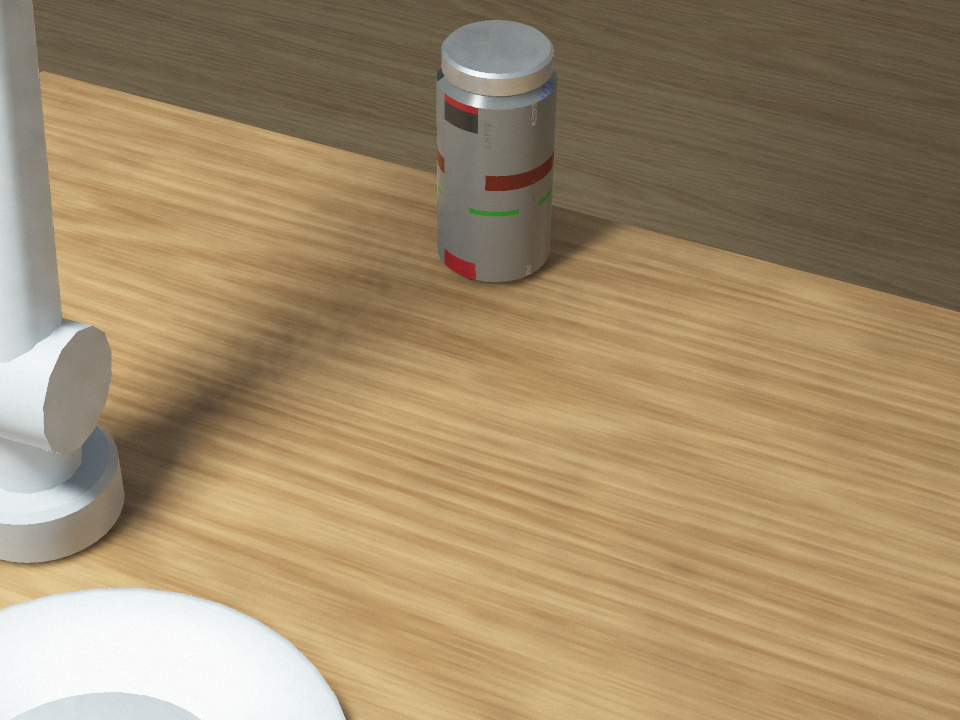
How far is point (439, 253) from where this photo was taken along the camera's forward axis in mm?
1085

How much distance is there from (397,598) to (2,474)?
20.4cm

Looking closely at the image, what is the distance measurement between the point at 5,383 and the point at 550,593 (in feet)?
0.925

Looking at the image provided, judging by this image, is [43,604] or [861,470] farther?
[861,470]

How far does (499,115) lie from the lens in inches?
39.07

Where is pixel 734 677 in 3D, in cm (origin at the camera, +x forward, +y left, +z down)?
(84.4, -12.1, 15.0)

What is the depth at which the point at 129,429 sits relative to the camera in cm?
97.2

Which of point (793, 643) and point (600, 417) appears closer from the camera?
point (793, 643)

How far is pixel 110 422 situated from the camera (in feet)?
3.204

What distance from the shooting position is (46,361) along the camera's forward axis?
83.0 centimetres

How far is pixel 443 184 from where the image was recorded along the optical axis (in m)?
1.044

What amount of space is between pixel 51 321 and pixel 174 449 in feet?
0.476

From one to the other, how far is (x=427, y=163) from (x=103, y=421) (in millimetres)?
1444

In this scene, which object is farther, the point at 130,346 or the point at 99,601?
the point at 130,346

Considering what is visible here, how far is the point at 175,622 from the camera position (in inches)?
33.26

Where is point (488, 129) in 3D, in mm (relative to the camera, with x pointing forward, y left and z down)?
(999, -5, -129)

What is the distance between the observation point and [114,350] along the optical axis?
1.024 m
